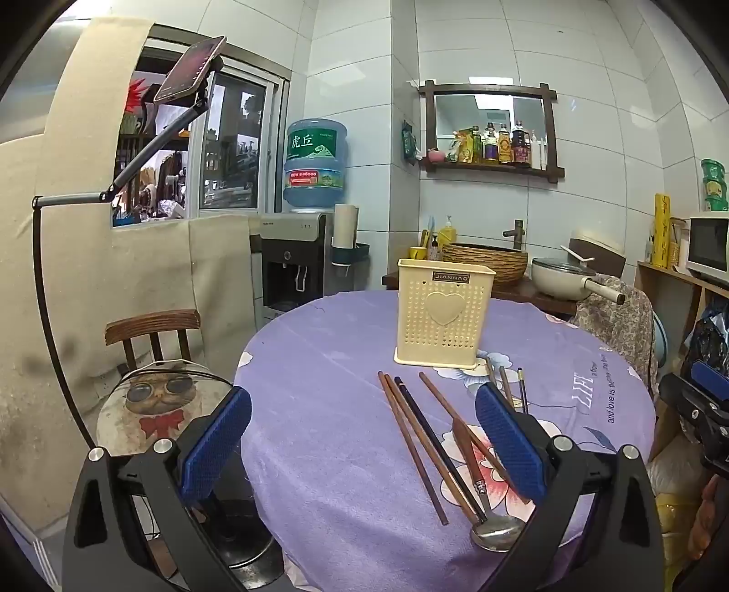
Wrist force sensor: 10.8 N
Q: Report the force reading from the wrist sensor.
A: The wrist force sensor reads 10.8 N.
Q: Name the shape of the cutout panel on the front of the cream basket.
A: a heart
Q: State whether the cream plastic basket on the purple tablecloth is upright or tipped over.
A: upright
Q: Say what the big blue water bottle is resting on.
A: The big blue water bottle is on top of the water dispenser.
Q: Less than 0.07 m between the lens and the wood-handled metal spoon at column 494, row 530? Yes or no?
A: No
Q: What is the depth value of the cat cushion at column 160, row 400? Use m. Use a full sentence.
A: The cat cushion at column 160, row 400 is at a depth of 0.416 m.
